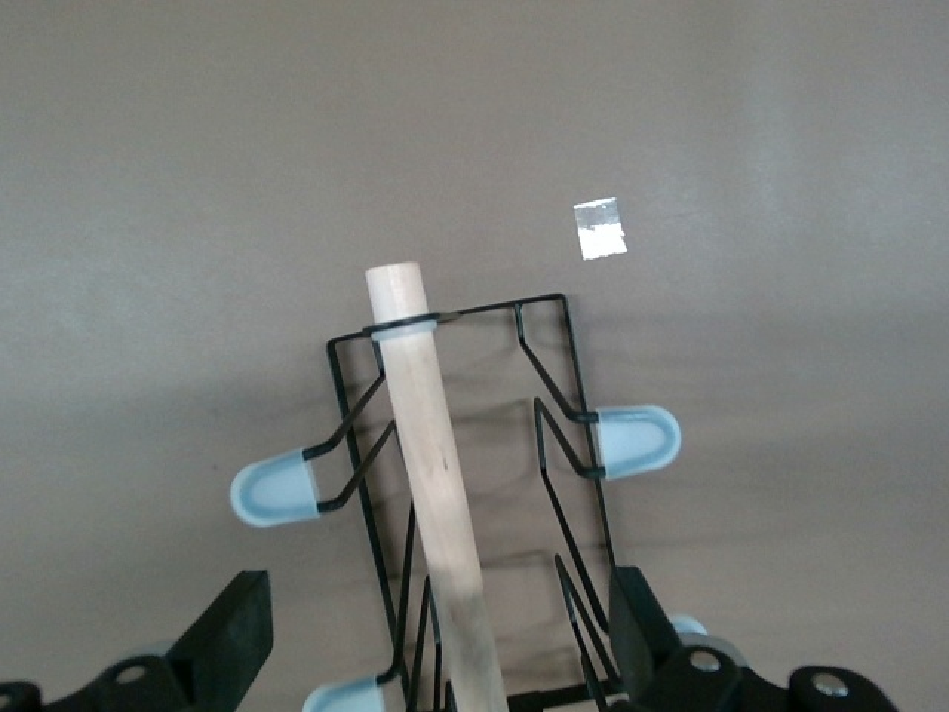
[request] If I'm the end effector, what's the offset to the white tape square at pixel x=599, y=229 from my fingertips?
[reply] Right 7 centimetres, then up 12 centimetres, then forward 16 centimetres
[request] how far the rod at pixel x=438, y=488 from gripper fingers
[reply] 4 centimetres
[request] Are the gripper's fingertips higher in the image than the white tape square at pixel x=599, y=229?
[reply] No
